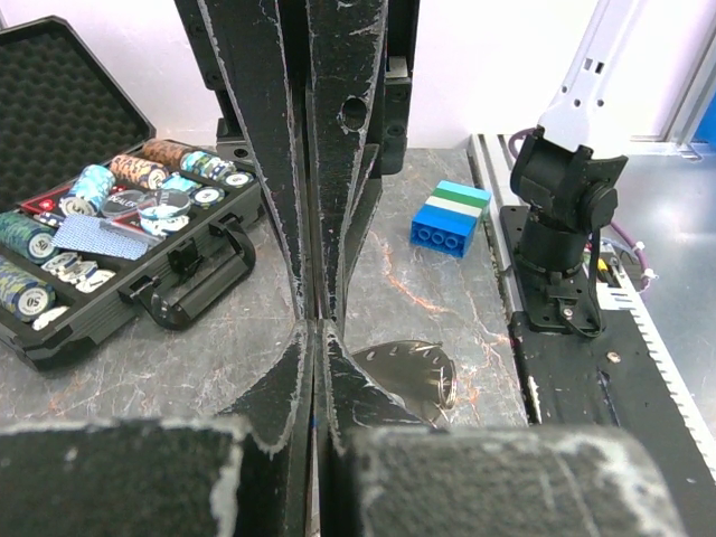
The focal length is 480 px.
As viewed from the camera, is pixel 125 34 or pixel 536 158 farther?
pixel 125 34

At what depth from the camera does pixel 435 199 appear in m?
0.582

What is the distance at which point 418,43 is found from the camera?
687 mm

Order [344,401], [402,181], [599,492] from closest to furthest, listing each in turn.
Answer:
[599,492] < [344,401] < [402,181]

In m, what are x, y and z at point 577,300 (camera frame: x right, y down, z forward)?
(0.213, 0.031, 0.488)

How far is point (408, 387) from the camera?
0.418 meters

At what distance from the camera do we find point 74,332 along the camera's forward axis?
40.1 cm

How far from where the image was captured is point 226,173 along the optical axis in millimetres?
579

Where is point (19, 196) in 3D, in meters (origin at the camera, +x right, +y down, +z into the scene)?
(-0.401, -0.086, 0.541)

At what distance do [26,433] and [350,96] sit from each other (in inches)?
4.93

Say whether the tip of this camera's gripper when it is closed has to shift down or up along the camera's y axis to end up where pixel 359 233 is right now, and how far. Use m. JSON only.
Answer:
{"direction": "up", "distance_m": 0.033}

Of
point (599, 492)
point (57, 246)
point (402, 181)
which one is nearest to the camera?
point (599, 492)

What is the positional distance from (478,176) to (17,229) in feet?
1.864

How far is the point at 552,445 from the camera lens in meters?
0.034

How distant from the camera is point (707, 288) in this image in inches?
20.33

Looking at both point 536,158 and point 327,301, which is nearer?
point 327,301

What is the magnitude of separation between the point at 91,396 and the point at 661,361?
50.4 cm

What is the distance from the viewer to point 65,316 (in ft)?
1.302

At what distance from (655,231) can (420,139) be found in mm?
356

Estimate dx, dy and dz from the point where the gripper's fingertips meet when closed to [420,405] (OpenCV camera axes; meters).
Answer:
(0.064, 0.094, 0.257)

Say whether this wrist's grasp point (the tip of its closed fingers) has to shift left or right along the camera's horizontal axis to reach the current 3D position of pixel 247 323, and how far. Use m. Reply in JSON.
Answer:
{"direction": "left", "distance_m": 0.096}

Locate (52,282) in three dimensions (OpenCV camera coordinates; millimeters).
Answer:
(-289, 13, 434)

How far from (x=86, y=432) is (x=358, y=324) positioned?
0.445 metres

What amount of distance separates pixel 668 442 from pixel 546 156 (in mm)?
251

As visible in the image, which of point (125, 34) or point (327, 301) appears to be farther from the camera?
point (125, 34)

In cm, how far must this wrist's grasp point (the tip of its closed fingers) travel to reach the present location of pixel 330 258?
2.3

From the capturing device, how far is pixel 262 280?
521 millimetres
